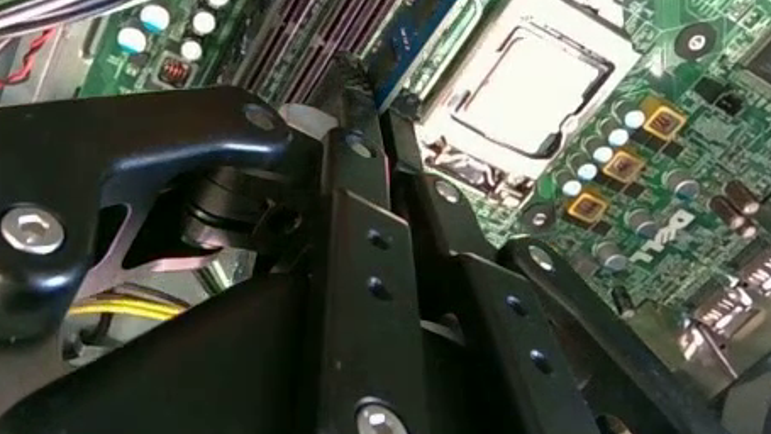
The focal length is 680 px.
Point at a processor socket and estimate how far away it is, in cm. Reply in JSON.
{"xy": [538, 68], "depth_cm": 19.6}
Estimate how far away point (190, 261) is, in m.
0.108
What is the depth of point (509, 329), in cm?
8.6
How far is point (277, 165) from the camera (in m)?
0.113
